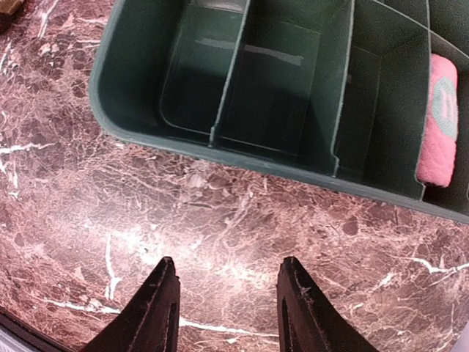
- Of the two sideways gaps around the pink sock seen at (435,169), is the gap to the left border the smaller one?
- no
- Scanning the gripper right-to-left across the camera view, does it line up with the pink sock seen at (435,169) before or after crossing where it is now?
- before
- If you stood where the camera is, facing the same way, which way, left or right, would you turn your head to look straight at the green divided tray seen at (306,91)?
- right
